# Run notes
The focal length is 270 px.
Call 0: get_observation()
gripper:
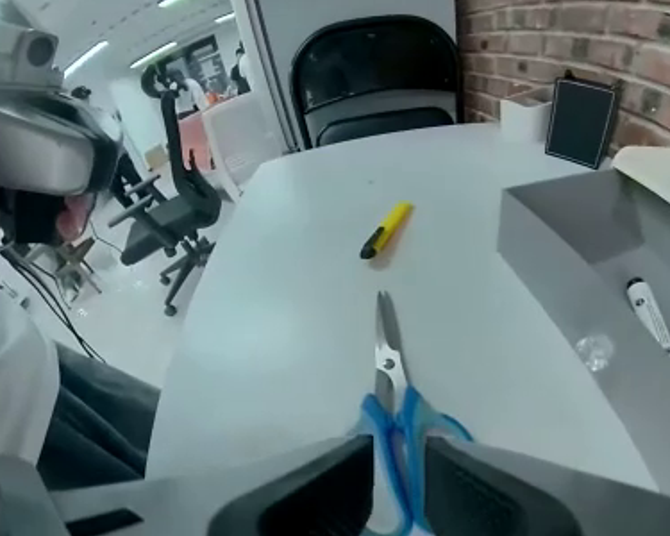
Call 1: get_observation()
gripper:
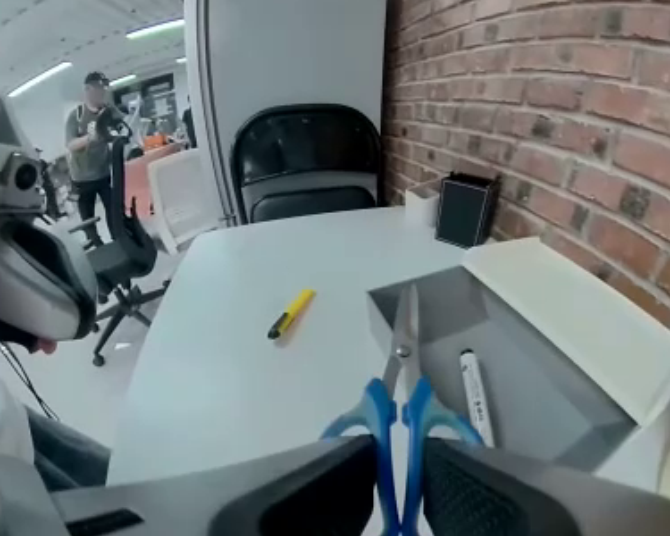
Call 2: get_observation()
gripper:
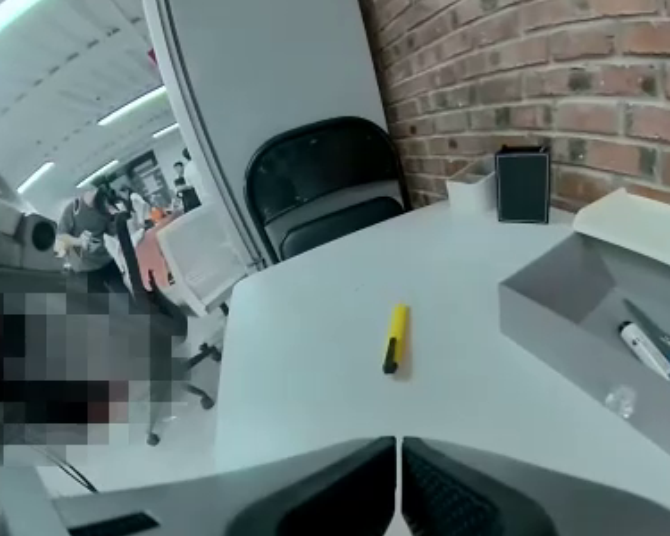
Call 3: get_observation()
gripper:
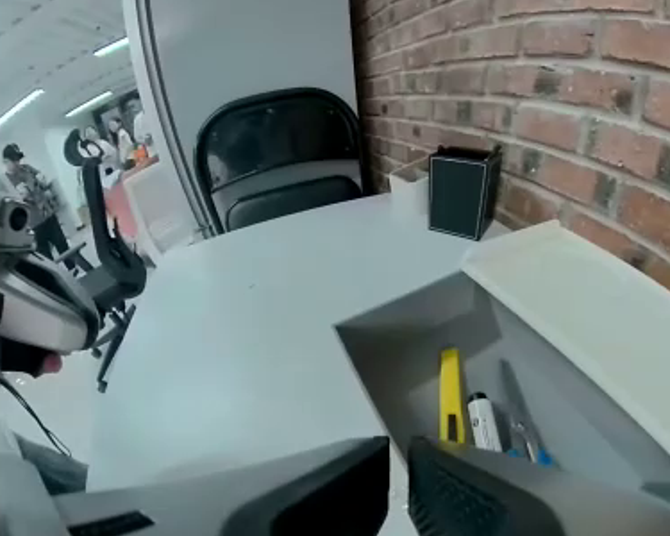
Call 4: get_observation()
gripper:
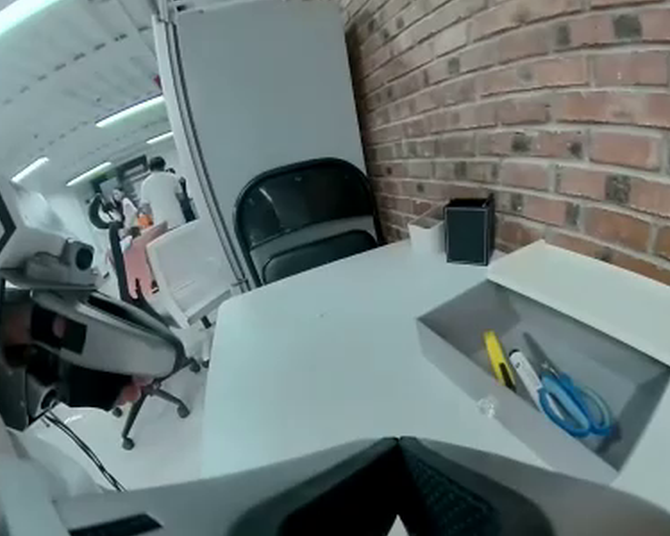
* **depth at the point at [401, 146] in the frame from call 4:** 80 cm
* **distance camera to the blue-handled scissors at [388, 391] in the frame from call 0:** 14 cm
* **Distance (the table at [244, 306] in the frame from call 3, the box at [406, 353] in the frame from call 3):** 21 cm
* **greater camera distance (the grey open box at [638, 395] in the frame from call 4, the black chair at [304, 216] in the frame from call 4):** The black chair
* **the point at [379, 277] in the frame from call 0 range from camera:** 21 cm
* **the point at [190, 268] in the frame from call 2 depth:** 152 cm
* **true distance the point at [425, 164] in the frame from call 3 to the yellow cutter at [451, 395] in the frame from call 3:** 47 cm
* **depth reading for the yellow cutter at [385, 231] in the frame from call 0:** 24 cm
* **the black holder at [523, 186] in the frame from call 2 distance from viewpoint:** 35 cm
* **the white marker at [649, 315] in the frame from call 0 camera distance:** 9 cm
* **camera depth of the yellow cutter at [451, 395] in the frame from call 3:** 17 cm
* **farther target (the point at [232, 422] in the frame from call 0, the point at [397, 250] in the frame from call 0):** The point at [397, 250] in the frame from call 0
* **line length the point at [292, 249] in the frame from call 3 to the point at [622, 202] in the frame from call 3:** 45 cm
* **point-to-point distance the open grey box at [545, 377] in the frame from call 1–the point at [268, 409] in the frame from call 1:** 27 cm
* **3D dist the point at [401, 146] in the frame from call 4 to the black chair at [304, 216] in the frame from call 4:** 37 cm
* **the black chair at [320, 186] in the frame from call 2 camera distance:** 75 cm
